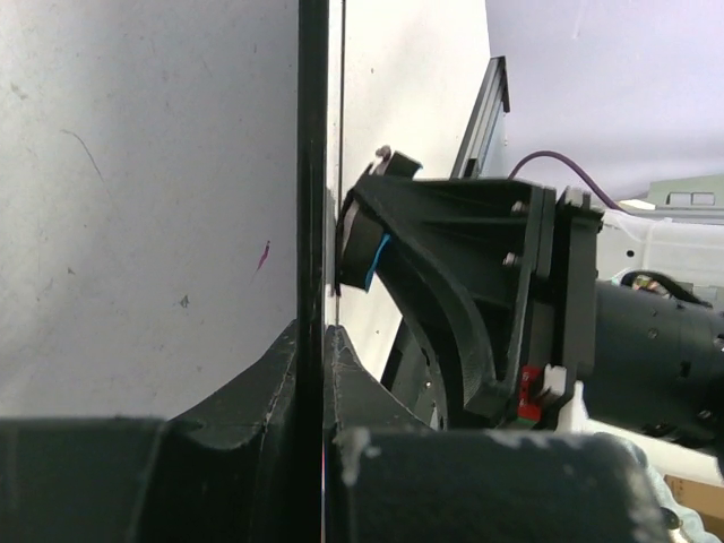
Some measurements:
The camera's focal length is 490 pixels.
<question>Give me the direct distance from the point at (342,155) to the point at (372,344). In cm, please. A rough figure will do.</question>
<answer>15 centimeters or so.</answer>
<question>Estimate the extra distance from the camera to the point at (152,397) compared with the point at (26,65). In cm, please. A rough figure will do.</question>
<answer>by 5 centimeters</answer>
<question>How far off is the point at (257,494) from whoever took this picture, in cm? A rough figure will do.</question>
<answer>Roughly 5 centimeters from the viewpoint.</answer>
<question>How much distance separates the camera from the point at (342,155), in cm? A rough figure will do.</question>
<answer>31 centimeters or so.</answer>
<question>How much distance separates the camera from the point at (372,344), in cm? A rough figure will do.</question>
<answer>Depth: 38 centimeters.</answer>
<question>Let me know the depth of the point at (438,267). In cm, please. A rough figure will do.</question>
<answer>Depth: 20 centimeters.</answer>
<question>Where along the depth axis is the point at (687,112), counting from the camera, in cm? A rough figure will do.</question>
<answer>Close to 71 centimeters.</answer>
